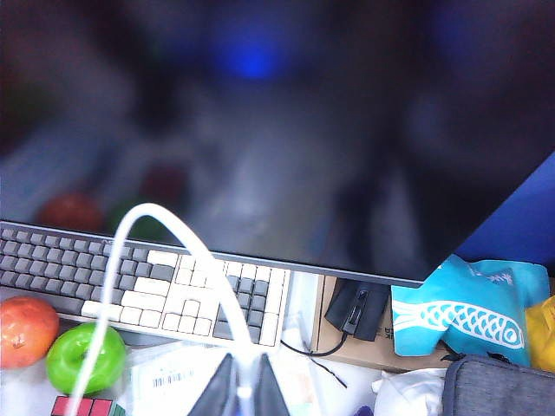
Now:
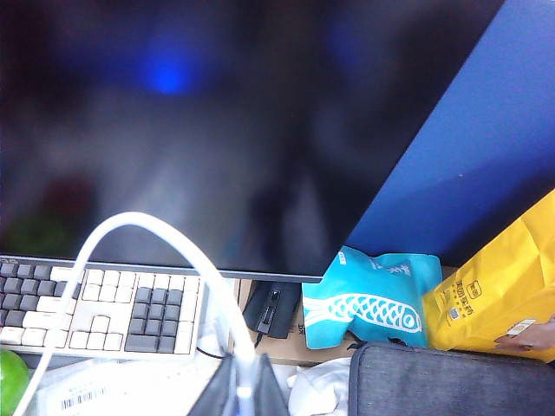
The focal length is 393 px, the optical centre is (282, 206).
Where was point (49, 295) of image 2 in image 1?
[146, 277]
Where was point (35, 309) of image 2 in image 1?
[133, 289]
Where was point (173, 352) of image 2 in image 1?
[258, 342]
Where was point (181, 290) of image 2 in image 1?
[267, 281]
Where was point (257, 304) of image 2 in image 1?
[343, 303]
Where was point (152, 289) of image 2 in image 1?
[239, 278]
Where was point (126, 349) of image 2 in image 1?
[214, 335]
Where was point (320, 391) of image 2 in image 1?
[410, 401]
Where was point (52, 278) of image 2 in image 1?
[149, 261]
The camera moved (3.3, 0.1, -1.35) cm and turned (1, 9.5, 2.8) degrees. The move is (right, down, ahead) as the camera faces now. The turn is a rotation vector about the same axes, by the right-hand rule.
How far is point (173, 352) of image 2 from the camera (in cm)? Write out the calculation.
Match in image 1: (258, 342)
Lens distortion: small
With the camera's turn undone = (258, 342) rotated by (-1, -9.5, -2.8) degrees = (198, 356)
Parallax in x = 198 - 173 = 25 px
Pixels from centre = 198 - 282 = -84 px
Depth = (focal length · move right - pixels from centre · move ahead) / parallax = (393 · 3.3 - (-84) · (-1.35)) / 25 = (1296.9 - 113.4) / 25 = 1183.5 / 25 = 47.3 cm
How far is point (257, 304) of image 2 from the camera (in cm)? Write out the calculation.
Match in image 1: (343, 303)
Lens distortion: small
With the camera's turn undone = (343, 303) rotated by (-1, -9.5, -2.8) degrees = (282, 308)
Parallax in x = 282 - 257 = 25 px
Pixels from centre = 282 - 282 = 0 px
Depth = (focal length · move right - pixels from centre · move ahead) / parallax = (393 · 3.3 - 0 · (-1.35)) / 25 = (1296.9 - 0) / 25 = 1296.9 / 25 = 51.9 cm
